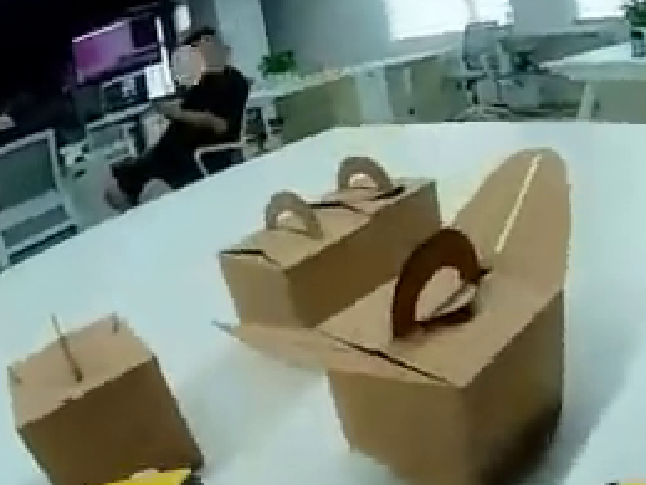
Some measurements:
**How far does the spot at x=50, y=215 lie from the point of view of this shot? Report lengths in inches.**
95.7 in.

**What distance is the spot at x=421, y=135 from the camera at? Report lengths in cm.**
107.4 cm.

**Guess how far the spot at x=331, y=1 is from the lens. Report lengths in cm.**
577.0 cm.

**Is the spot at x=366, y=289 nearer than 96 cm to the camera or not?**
Yes.

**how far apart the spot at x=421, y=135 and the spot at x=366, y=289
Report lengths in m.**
0.723 m.

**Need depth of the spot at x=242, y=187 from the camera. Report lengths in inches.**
39.2 in.

